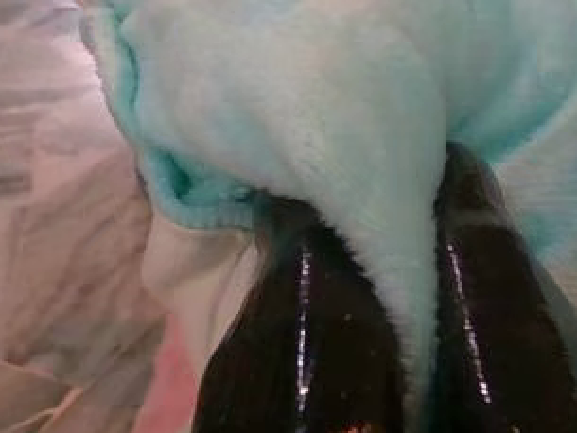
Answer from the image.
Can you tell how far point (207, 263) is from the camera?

109 mm

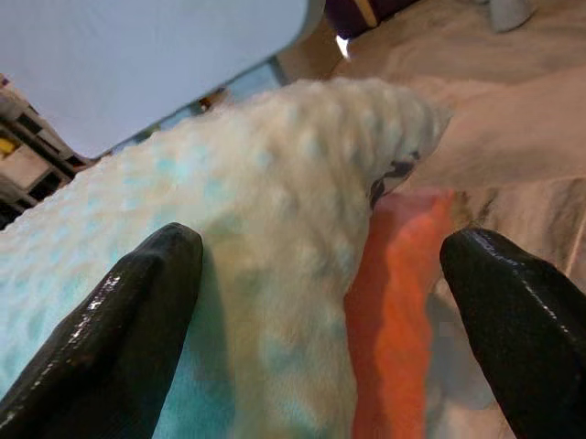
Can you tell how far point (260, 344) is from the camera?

94 mm

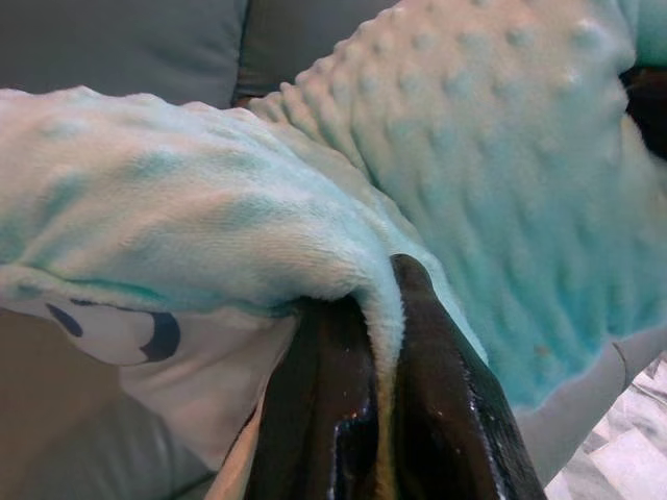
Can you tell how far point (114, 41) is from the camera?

443 mm

